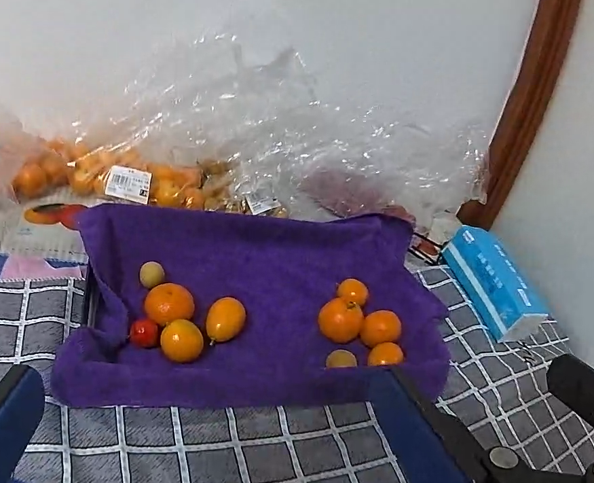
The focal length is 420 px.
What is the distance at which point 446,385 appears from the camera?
0.392 m

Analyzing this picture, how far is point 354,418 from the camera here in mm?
333

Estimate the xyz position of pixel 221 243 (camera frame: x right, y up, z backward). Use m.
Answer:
(-0.081, -0.002, -0.445)

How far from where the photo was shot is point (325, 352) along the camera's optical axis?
376mm

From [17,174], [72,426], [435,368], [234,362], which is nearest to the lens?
[72,426]

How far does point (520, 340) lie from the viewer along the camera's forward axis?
0.498 m

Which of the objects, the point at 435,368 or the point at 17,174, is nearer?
the point at 435,368

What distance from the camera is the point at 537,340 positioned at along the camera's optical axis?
0.518 meters

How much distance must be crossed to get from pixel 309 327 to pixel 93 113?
0.346 meters

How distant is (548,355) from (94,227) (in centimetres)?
57.2

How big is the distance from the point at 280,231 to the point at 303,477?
0.271 m

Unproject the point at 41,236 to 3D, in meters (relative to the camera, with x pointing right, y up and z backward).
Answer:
(-0.260, 0.006, -0.371)

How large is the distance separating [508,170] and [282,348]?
1.960 ft

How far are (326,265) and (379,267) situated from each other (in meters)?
0.062

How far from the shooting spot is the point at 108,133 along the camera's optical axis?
17.17 inches

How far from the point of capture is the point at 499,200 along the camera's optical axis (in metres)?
0.749

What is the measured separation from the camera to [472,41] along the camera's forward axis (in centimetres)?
59.2

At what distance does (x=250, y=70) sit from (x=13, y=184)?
0.329 metres

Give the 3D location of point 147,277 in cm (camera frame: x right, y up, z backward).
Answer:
(-13.4, -3.3, -35.7)

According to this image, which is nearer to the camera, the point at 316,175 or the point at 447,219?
the point at 316,175

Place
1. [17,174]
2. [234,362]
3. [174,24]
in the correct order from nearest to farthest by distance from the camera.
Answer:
[234,362] → [17,174] → [174,24]

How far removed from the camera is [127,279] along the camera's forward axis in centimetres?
36.5

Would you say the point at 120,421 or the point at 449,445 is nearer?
the point at 449,445
